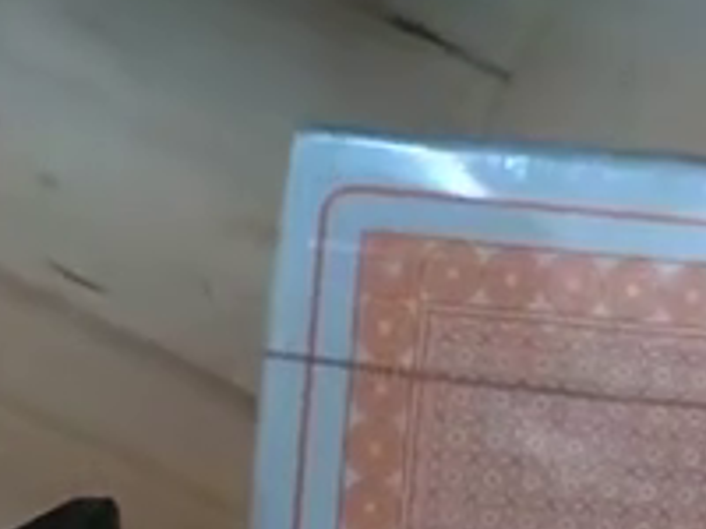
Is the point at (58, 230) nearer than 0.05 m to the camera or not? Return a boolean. False
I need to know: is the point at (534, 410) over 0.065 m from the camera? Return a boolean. True
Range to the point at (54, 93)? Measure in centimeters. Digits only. 10.7
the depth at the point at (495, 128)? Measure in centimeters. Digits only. 10.6
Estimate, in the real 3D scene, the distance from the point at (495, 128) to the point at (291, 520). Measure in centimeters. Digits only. 4.0
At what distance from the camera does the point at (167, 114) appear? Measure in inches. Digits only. 4.2
